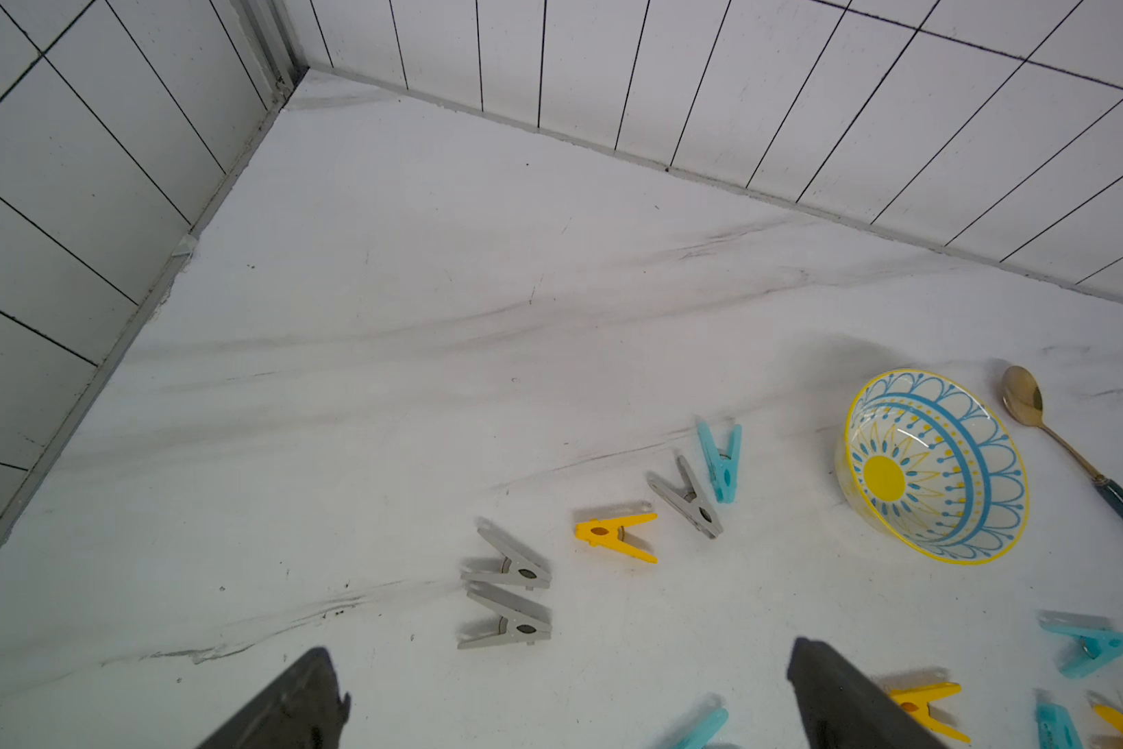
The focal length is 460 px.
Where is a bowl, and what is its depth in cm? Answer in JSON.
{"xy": [931, 469], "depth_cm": 33.8}
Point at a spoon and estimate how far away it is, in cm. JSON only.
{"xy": [1022, 397], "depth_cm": 37.4}
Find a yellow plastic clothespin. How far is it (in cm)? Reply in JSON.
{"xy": [602, 532], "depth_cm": 30.6}
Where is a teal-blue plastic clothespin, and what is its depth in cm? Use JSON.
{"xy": [721, 463], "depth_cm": 32.9}
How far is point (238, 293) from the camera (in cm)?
34.7
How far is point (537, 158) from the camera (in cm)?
42.3
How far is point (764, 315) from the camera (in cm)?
38.8
